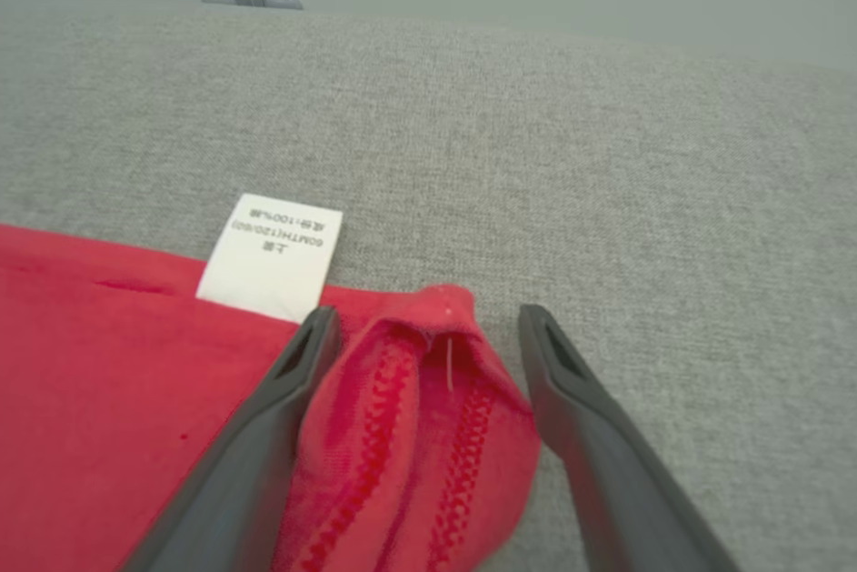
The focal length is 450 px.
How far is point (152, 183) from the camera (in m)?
0.127
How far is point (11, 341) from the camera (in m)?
0.096
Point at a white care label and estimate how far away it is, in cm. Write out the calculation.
Pixel: (273, 256)
Edges: (216, 241), (328, 269)
Size in pixels = √((328 - 216)² + (269 - 241)²) = 115 px
Real size ≈ 2.8 cm
Distance from the camera = focal length × real size / size in pixels = 450 × 2.8 / 115 = 11.0 cm
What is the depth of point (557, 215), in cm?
13.0
